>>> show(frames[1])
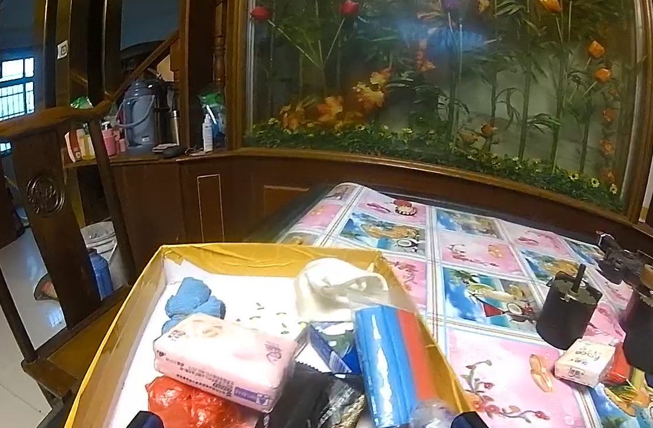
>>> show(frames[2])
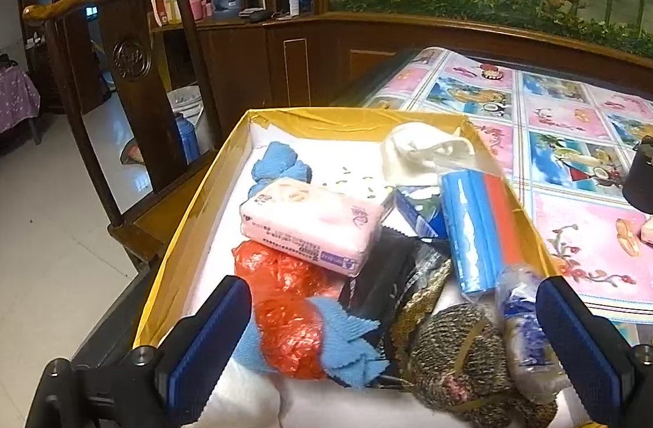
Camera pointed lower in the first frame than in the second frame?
no

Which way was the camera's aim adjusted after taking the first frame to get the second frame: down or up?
down

